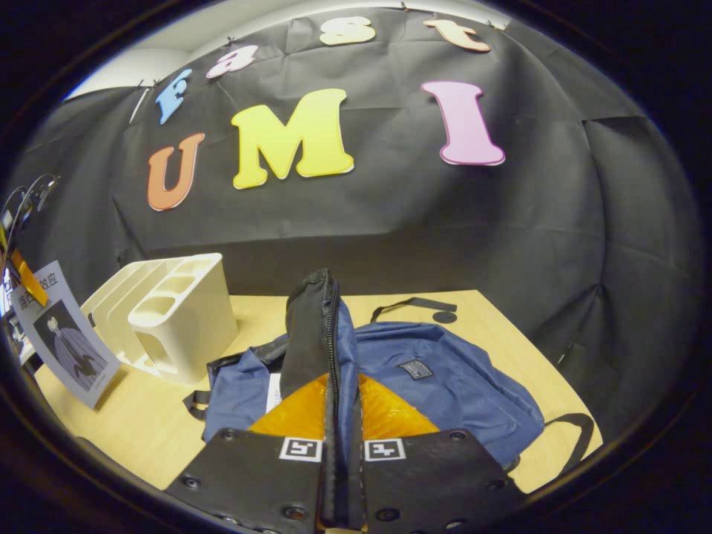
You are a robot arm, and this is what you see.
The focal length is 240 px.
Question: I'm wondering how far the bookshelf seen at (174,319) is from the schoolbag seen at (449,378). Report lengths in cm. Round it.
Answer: 40 cm.

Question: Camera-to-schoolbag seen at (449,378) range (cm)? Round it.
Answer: 27 cm.

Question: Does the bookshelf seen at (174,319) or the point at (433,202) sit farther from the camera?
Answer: The point at (433,202).

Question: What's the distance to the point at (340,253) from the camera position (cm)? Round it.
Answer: 64 cm.

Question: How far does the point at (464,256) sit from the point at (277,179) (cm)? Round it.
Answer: 56 cm.

